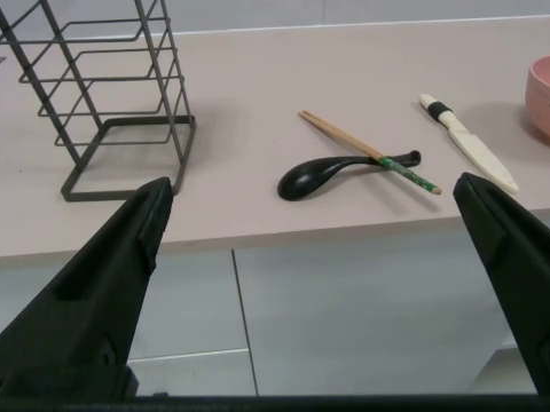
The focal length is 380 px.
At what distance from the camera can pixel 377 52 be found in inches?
26.96

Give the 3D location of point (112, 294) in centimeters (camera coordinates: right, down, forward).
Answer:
(-3.6, 2.0, 8.4)

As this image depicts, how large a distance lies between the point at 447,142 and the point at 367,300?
0.213 m

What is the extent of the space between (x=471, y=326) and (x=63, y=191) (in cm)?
54.5

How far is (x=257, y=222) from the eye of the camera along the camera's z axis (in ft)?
1.166

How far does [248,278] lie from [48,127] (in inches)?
13.80

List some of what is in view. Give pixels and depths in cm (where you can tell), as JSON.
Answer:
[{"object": "white knife", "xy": [484, 156], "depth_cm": 40.7}, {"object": "black spoon", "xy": [305, 177], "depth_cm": 36.8}, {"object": "dark wire rack", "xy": [96, 79]}]

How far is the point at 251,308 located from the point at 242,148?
0.189 meters

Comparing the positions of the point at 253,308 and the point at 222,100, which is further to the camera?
the point at 222,100

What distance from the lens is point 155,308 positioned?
43.0 centimetres

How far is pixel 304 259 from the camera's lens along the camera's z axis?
0.381m

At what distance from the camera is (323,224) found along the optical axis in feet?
1.144

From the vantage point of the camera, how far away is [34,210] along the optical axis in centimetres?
39.3

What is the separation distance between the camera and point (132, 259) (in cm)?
9.7

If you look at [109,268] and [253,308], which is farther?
[253,308]

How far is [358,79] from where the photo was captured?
1.947 feet

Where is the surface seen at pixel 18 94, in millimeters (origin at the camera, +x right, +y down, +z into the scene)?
(-397, -173, 599)

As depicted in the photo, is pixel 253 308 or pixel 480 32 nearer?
pixel 253 308
